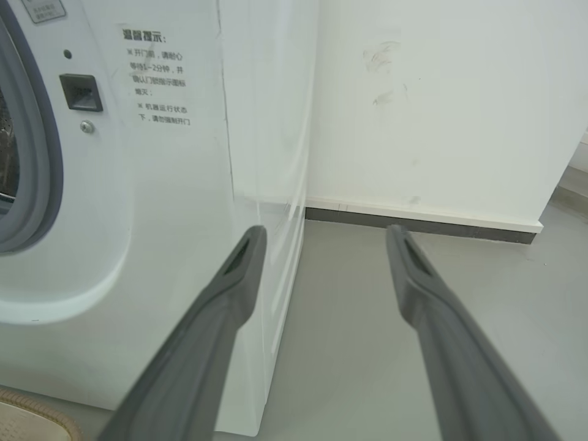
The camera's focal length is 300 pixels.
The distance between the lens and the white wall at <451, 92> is 0.68 meters.
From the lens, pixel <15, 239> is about 0.29 meters away.
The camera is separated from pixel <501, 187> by 0.78 meters.
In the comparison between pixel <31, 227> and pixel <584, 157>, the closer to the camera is pixel <31, 227>.
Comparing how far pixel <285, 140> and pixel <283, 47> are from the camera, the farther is pixel <285, 140>.
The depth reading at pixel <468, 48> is 0.63 meters.
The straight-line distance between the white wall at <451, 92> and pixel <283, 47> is 0.56 meters.
